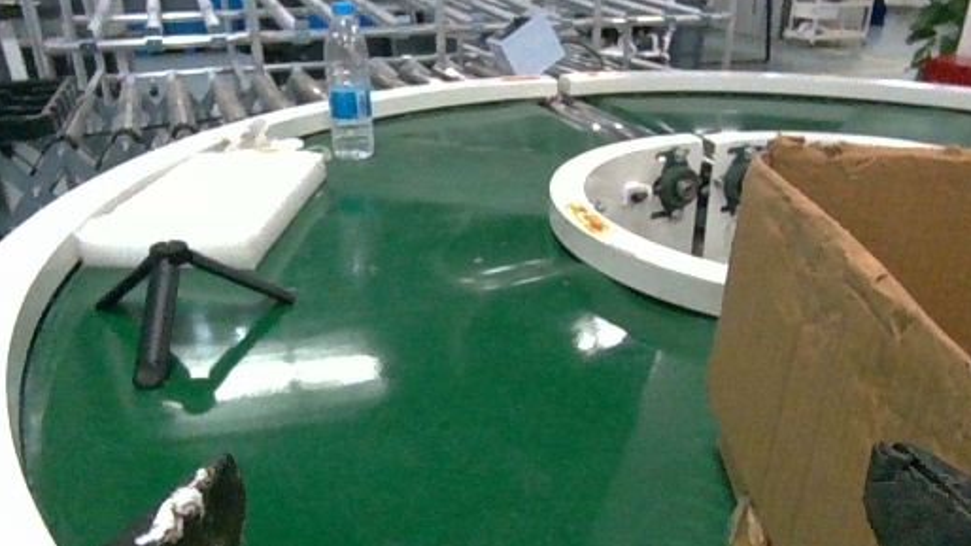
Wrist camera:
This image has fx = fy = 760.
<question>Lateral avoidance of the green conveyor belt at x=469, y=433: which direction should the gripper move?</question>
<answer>Right</answer>
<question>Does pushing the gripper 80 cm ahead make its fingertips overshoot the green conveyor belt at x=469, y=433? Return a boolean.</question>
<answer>True</answer>
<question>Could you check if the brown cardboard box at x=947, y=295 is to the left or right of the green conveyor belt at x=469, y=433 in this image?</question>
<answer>Right</answer>
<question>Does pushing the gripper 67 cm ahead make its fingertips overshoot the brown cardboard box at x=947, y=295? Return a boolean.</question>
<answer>True</answer>
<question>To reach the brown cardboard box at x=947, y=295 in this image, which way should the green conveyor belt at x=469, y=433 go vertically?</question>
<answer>Up</answer>
